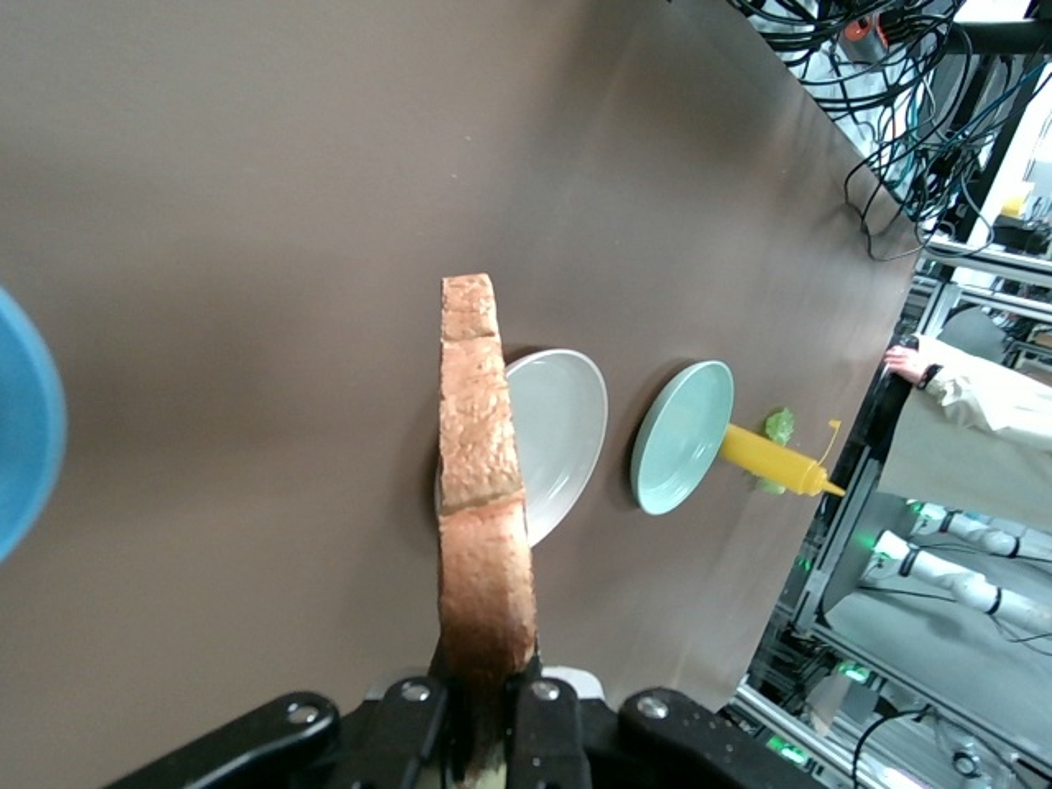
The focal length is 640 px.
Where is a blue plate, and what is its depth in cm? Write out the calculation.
Pixel: (687, 418)
Edge pixels: (644, 508), (717, 362)
Span in the image = √((717 - 644)² + (508 - 362)²) = 163 px
Actual span ≈ 19.3 cm
Depth = focal length × actual span / span in the image = 640 × 19.3 / 163 = 75.8 cm
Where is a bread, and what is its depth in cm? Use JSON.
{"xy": [487, 607], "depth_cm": 12.3}
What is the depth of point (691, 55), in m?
0.541
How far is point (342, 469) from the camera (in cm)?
43.5
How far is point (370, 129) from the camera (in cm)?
35.9
